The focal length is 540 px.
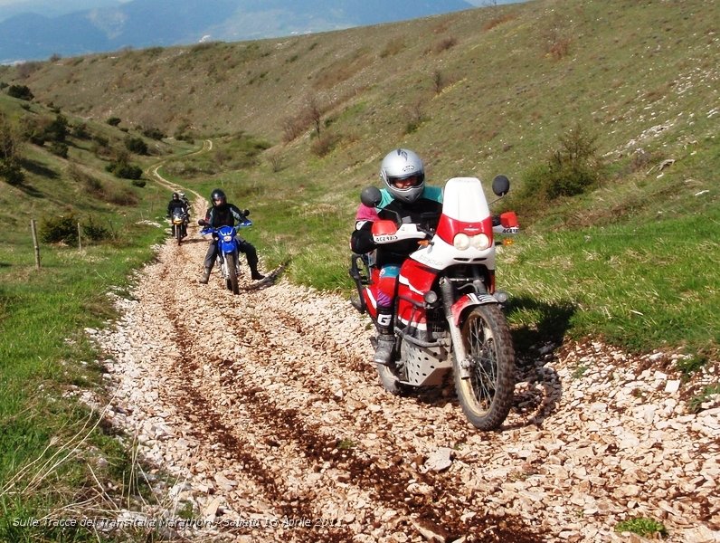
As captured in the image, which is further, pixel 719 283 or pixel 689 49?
pixel 689 49

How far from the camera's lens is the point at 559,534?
3.58 metres

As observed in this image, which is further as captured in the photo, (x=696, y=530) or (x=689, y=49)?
(x=689, y=49)

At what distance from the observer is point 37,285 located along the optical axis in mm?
13000

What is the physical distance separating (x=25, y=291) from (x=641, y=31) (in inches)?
1519

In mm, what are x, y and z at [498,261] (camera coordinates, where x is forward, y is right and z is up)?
(10031, 2570, 176)

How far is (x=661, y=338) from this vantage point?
17.5ft

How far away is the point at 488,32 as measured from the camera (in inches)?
2350

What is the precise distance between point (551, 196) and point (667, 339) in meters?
14.7

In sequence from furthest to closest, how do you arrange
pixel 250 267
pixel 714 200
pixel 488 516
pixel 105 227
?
1. pixel 105 227
2. pixel 250 267
3. pixel 714 200
4. pixel 488 516

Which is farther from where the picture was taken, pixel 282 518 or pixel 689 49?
pixel 689 49

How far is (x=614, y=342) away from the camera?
574 centimetres

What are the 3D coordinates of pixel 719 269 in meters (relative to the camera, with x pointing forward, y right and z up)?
(6.45, 4.28, 0.03)

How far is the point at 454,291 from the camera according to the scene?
17.3ft

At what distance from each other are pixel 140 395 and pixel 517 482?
4864mm

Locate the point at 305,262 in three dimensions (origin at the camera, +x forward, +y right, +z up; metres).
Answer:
(13.59, -1.37, 0.22)

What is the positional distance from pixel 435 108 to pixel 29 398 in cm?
4408

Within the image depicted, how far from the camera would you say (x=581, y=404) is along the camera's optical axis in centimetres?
518

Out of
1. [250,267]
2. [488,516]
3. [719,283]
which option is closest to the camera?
[488,516]

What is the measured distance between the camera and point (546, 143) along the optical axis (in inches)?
1062

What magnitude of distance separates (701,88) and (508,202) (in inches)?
402

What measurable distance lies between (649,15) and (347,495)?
43.3 m

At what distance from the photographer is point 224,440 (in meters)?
5.61
